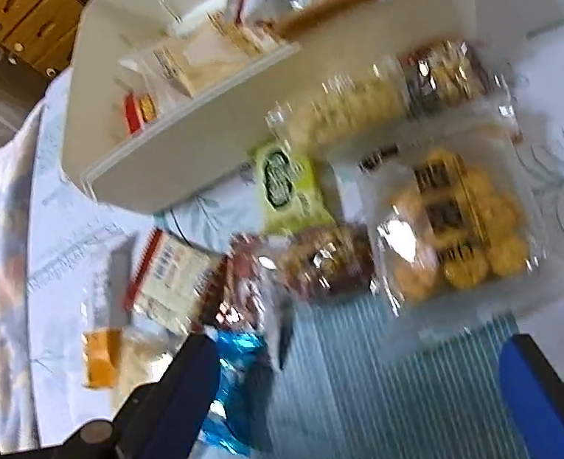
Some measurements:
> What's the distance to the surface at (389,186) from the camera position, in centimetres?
23.1 cm
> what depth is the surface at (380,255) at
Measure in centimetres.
23.1 cm
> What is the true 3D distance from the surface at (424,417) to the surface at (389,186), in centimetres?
12.8 cm
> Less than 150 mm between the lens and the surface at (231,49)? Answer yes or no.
no
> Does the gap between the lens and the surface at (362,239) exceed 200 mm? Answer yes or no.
yes
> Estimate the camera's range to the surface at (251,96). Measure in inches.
10.5 in
